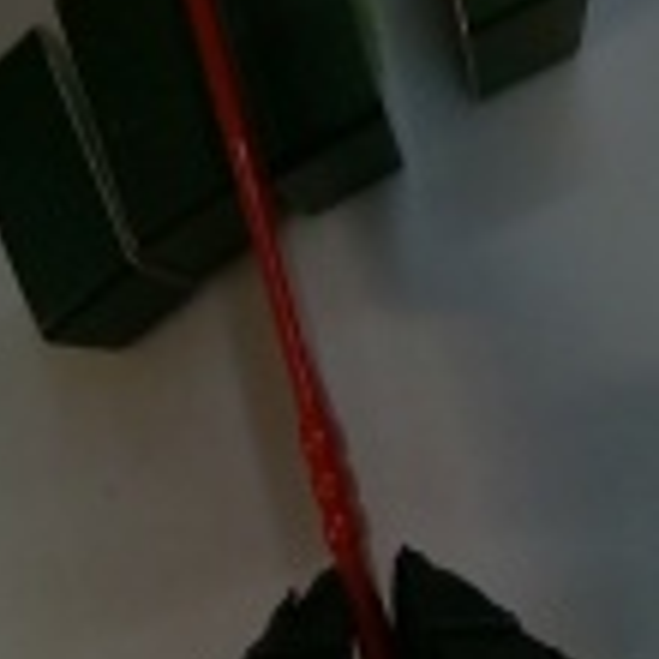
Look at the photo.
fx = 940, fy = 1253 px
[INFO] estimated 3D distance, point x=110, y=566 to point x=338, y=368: 59 millimetres.
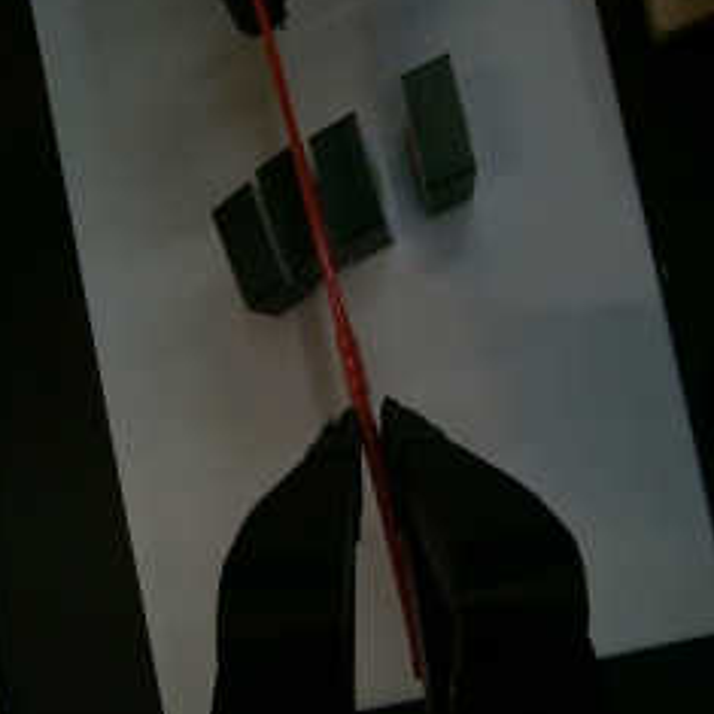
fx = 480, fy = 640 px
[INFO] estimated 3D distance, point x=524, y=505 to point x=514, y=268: 143 millimetres.
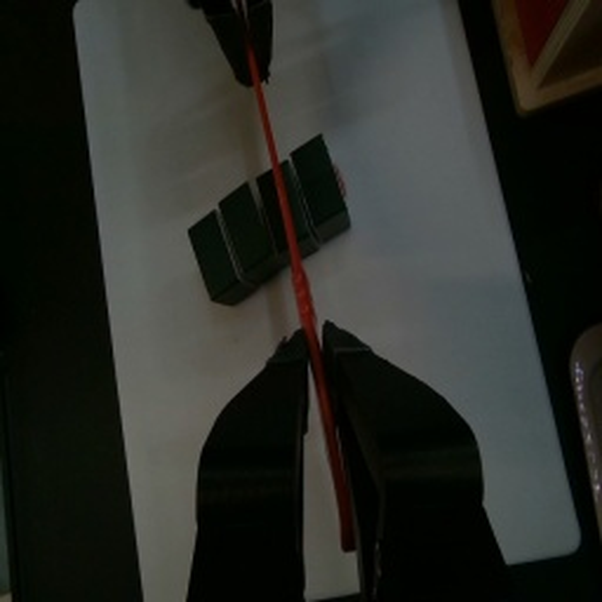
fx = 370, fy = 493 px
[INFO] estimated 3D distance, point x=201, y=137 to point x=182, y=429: 153 millimetres.
